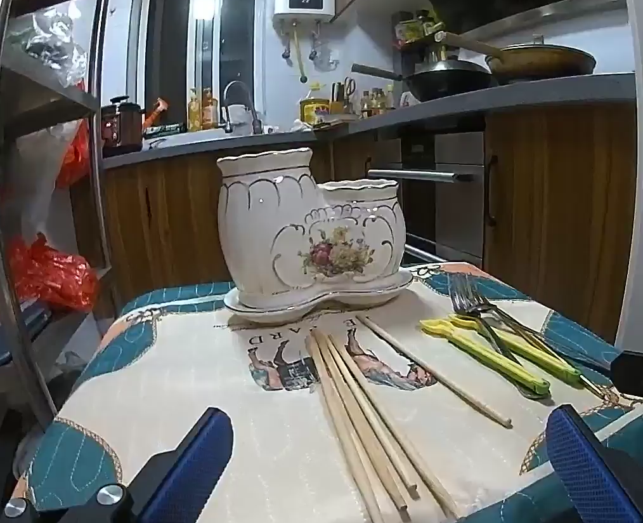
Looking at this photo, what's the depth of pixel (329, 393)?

23.4 cm

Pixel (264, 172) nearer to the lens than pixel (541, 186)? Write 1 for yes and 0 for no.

1

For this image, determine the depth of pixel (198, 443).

9.2 cm

